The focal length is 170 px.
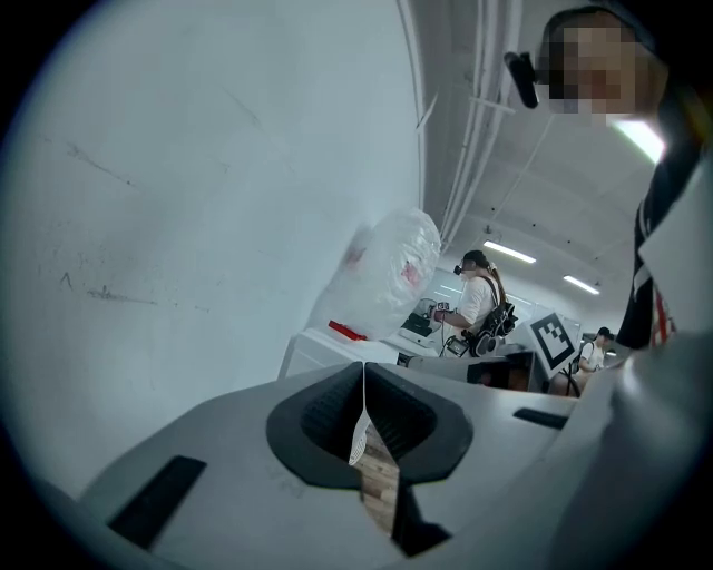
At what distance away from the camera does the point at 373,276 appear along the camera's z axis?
0.50 m

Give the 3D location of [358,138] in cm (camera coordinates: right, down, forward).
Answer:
(-0.4, -41.7, 39.3)

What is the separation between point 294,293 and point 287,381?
0.34m

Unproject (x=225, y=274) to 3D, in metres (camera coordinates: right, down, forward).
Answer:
(-0.205, -0.015, 0.217)

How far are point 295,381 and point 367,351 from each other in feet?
1.32

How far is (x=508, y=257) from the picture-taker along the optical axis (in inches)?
118.49

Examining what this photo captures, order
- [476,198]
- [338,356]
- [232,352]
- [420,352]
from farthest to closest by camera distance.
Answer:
[476,198] > [420,352] > [338,356] > [232,352]

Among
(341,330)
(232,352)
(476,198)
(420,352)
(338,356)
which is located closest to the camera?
(232,352)

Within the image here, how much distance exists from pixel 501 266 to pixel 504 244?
28.80 inches

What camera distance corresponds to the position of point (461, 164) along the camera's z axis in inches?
52.89

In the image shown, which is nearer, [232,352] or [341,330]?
[232,352]

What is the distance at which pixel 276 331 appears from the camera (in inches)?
14.48

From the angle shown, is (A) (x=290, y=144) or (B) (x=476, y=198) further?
(B) (x=476, y=198)

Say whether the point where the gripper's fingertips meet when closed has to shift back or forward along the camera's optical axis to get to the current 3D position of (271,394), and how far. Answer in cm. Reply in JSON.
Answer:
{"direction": "back", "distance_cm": 4.4}

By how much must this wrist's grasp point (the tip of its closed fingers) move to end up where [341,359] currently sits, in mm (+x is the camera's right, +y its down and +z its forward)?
(-52, 130, 277)

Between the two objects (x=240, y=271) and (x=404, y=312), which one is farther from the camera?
(x=404, y=312)

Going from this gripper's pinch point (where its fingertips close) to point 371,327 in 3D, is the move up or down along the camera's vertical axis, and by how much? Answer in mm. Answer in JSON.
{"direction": "down", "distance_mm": 80}

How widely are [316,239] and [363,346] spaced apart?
0.32 m

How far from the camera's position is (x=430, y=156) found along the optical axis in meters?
1.51

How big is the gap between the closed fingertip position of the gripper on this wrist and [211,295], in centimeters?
25.0

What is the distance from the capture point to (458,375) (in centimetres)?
13.6

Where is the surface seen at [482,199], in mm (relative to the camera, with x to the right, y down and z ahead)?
(2199, -1506, 2422)

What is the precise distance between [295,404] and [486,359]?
6.66 inches

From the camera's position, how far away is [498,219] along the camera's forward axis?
8.351 feet

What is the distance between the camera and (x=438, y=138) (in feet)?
4.15

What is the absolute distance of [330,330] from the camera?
0.49 meters

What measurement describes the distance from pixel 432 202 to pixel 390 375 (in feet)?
9.29
